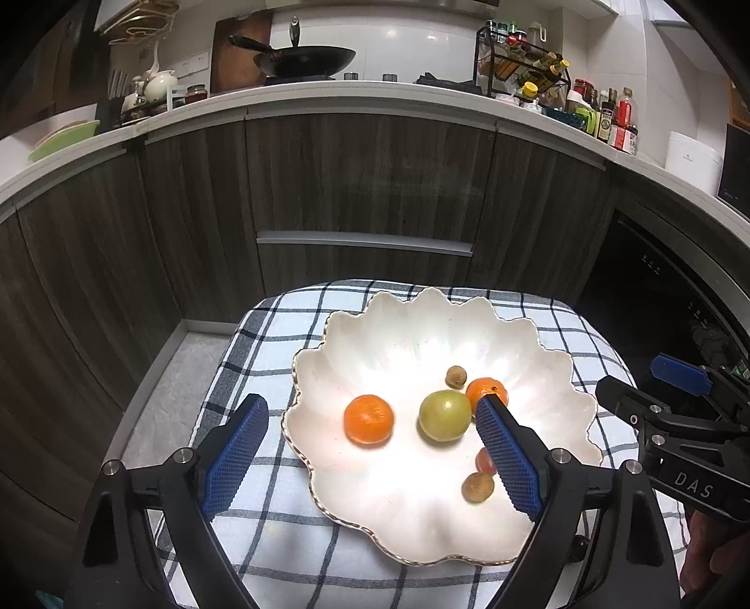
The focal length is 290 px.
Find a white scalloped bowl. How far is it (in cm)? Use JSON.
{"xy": [397, 491], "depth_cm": 20.6}
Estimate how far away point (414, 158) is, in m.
0.576
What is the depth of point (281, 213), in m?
0.674
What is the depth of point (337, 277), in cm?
79.0
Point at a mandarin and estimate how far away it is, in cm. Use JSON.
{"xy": [368, 415], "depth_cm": 22.6}
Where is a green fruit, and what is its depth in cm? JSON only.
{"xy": [446, 409], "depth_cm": 22.6}
